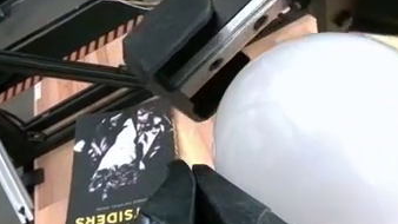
Q1. Quick one: depth of the white globe at pixel (338,141)?
[1] 0.10 m
[2] 0.05 m
[3] 0.07 m
[4] 0.14 m
A1. [1]

Q2. Quick one: depth of the surface at (146,0)?
[1] 2.35 m
[2] 3.42 m
A2. [1]

Q3. Quick one: depth of the surface at (338,96)?
[1] 0.10 m
[2] 0.05 m
A3. [1]

Q4. Quick one: depth of the surface at (54,204)?
[1] 0.50 m
[2] 0.74 m
A4. [1]

Q5. Quick one: depth of the surface at (12,167)?
[1] 0.25 m
[2] 1.06 m
[3] 0.51 m
[4] 0.12 m
A5. [3]

Q6. Quick one: depth of the surface at (4,140)?
[1] 0.53 m
[2] 0.15 m
[3] 0.28 m
[4] 0.08 m
A6. [1]

Q7. Can you estimate how far the white globe at pixel (338,141) is from the surface at (253,13)?
[1] 0.05 m
[2] 0.03 m
A7. [1]

